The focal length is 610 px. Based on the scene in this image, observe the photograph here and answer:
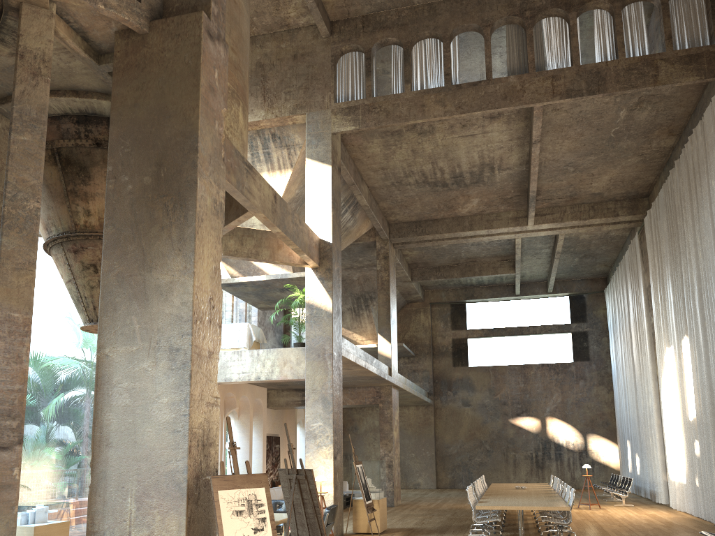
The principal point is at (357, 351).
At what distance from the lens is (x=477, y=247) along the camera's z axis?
23344 mm

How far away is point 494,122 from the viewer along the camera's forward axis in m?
14.5

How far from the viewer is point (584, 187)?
1810 centimetres

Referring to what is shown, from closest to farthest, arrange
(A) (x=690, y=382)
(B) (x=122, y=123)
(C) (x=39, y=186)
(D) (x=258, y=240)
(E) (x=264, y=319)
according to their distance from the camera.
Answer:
1. (C) (x=39, y=186)
2. (B) (x=122, y=123)
3. (D) (x=258, y=240)
4. (A) (x=690, y=382)
5. (E) (x=264, y=319)

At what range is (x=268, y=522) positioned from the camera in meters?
6.06

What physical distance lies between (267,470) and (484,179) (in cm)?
1162

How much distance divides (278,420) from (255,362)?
8.74 m

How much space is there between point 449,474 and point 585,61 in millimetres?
17602

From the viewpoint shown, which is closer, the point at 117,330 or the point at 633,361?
the point at 117,330

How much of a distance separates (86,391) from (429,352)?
104 ft

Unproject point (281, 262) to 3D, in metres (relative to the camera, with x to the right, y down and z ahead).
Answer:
(-1.59, -1.87, 12.89)

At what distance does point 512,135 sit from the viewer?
15042 mm

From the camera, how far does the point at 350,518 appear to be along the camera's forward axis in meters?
16.1

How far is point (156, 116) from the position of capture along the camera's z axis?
658cm

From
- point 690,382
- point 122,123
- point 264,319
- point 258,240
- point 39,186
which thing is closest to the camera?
point 39,186

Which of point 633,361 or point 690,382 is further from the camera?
point 633,361

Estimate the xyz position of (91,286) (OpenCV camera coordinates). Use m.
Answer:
(-3.95, -0.95, 9.09)

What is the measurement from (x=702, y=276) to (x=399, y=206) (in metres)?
9.05

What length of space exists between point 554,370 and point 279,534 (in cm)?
2010

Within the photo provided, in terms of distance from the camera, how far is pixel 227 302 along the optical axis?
18.6 meters

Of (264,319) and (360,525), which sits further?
(264,319)

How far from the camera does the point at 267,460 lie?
68.3ft

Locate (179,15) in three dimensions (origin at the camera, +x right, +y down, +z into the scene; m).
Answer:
(-1.95, -3.67, 6.71)
